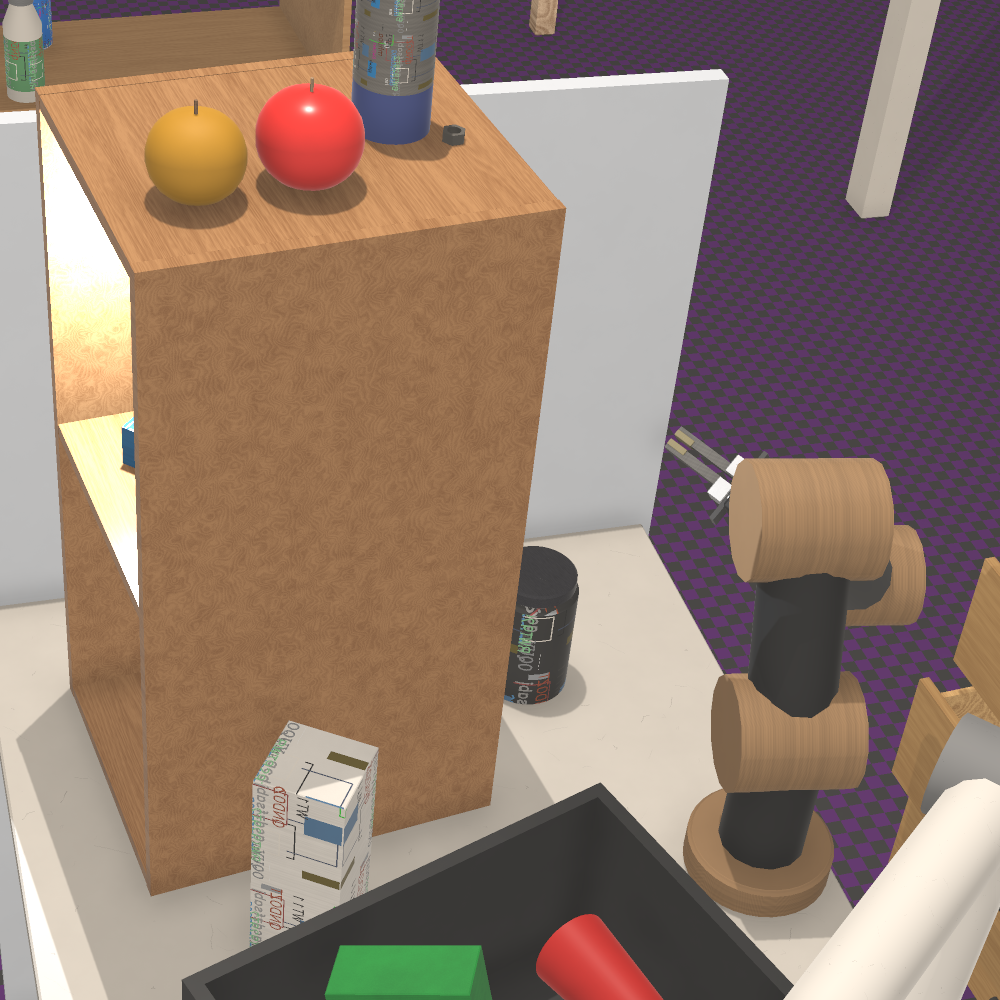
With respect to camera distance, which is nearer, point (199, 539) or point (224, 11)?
point (199, 539)

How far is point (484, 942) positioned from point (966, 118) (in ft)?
10.391

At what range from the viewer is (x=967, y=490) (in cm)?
333.5

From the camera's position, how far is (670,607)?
2068mm

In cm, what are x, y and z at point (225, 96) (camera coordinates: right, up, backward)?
(-20.8, 30.6, -152.8)

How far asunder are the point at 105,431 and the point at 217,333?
0.342 m

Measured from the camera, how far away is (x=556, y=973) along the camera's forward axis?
5.127 ft

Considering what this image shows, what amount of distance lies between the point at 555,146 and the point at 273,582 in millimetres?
530

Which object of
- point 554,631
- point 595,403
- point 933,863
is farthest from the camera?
point 595,403

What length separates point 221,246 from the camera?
53.64 inches

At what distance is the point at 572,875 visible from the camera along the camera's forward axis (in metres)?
1.667

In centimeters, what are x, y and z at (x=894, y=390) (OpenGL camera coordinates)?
(69.4, 19.2, -354.5)

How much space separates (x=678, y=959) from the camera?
159.2cm

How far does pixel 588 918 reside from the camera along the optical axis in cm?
158.2

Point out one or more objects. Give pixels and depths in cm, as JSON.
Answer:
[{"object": "box", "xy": [310, 828], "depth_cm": 156.9}, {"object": "nut", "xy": [453, 135], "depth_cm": 149.5}]

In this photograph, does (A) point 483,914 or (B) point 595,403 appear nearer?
(A) point 483,914

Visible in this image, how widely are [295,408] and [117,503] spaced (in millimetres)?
241

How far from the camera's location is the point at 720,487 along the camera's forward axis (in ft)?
6.742
